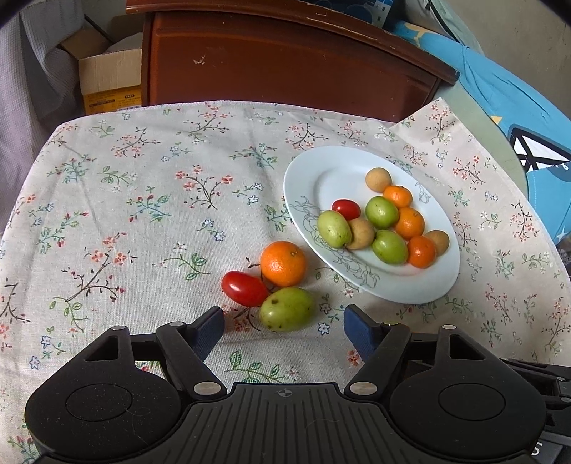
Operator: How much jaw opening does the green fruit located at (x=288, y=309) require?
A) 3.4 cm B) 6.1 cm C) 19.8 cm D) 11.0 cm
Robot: A
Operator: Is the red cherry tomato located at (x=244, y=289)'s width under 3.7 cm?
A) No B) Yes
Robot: B
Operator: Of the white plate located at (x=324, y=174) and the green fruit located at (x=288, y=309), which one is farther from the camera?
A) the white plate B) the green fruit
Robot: A
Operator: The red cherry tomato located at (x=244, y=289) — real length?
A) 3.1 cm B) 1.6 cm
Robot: A
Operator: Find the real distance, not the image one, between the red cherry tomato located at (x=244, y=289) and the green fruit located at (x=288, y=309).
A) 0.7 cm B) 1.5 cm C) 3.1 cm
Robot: C
